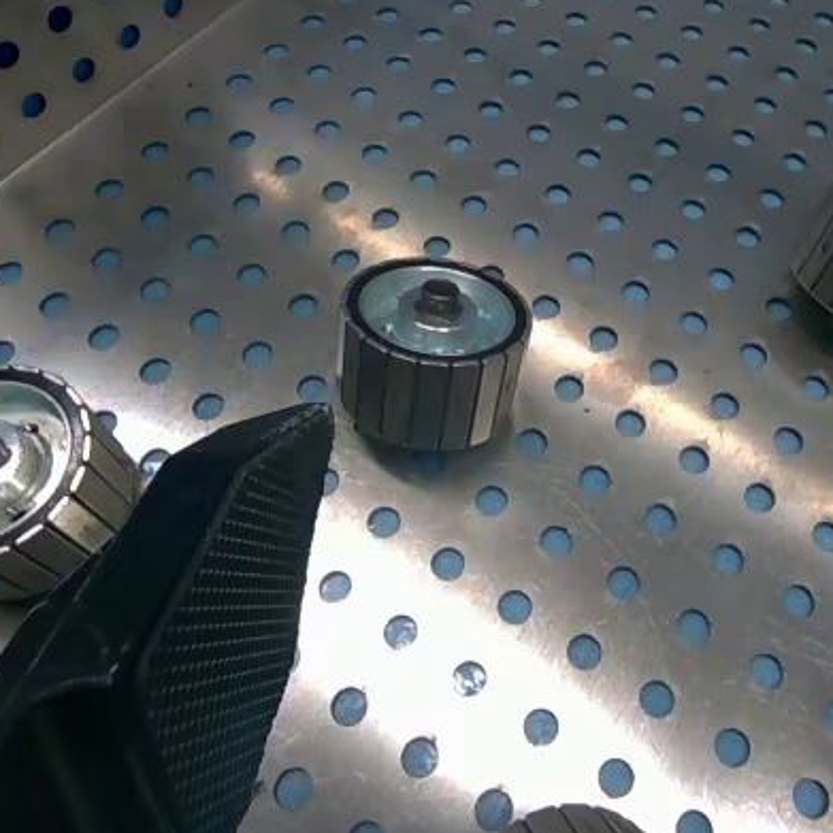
Q1. What does the roller located at (433, 356) measure across?
A. 0.6 inches B. 0.9 inches C. 1.4 inches
A1. C.

Q2. Give me the depth of the roller located at (433, 356).
A. 6.4 inches B. 4.1 inches C. 9.7 inches D. 2.7 inches
A2. A.

